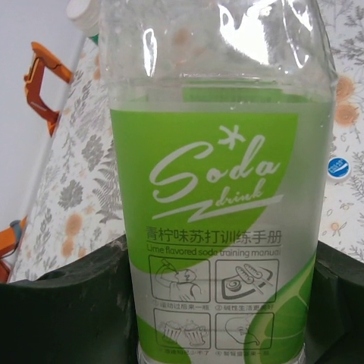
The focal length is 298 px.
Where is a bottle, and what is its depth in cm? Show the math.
Pixel: (221, 197)
Opposite edges: (119, 182), (324, 182)
Apparent span = 324 - 119 = 205 px
True span: about 5.2 cm
Distance = focal length * true span / apparent span = 298 * 5.2 / 205 = 7.6 cm
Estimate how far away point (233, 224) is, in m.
0.071
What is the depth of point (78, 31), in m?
0.716
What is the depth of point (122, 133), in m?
0.071
